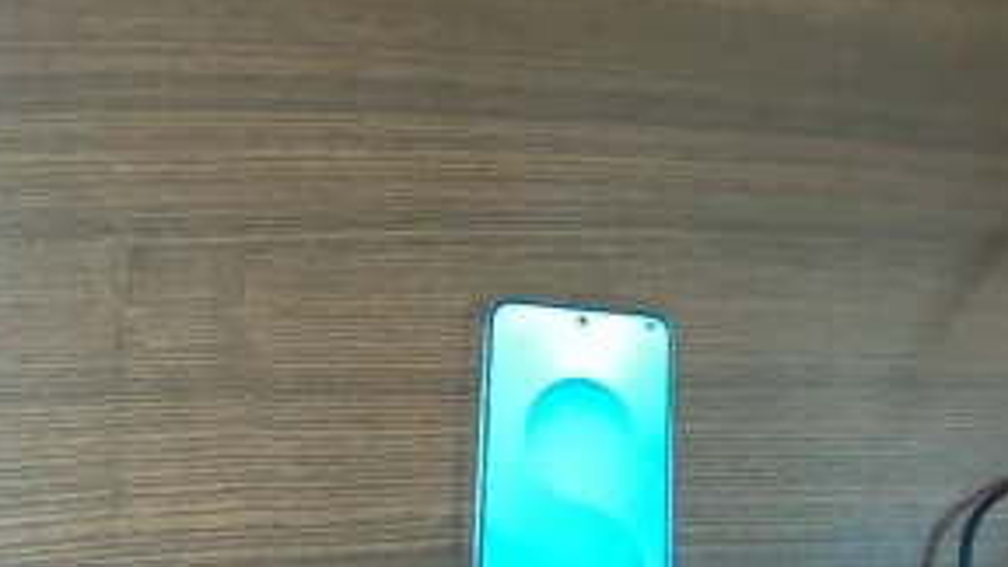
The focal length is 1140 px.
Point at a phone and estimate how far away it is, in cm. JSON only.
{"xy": [575, 442], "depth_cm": 39.8}
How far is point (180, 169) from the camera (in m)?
0.387
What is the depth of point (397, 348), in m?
0.396
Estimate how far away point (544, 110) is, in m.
0.428
